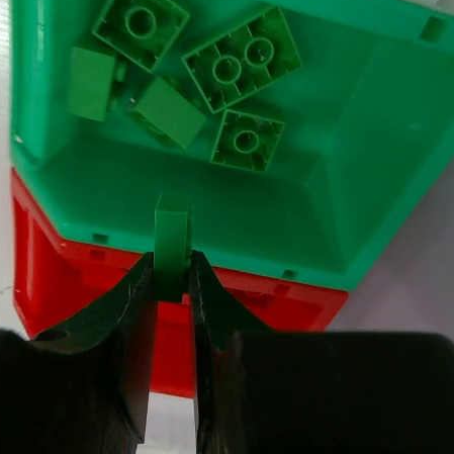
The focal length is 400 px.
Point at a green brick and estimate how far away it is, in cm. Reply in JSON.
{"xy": [243, 60], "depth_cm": 18.2}
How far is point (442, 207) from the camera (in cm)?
23.8
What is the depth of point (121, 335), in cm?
7.3
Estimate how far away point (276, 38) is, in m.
0.17
